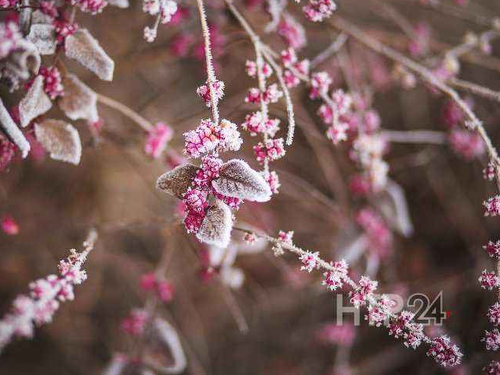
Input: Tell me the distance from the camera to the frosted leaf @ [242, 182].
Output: 27.6 centimeters
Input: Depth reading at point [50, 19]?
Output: 31.2 centimeters
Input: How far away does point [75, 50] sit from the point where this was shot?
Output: 30.8 centimeters
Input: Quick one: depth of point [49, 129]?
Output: 32.2 centimeters
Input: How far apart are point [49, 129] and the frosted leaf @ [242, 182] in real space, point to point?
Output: 11.1 centimeters
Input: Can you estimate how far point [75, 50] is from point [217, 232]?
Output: 11.6 centimeters
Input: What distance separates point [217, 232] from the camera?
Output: 27.6 centimeters
